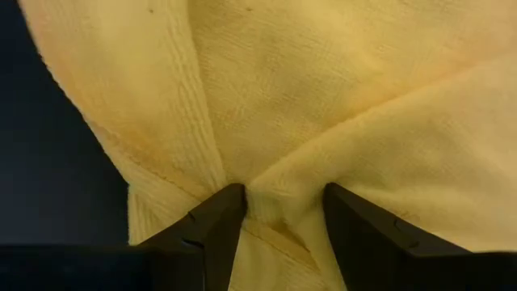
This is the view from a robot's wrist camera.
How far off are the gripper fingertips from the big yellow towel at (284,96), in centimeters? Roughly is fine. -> 4 centimeters in a straight line.
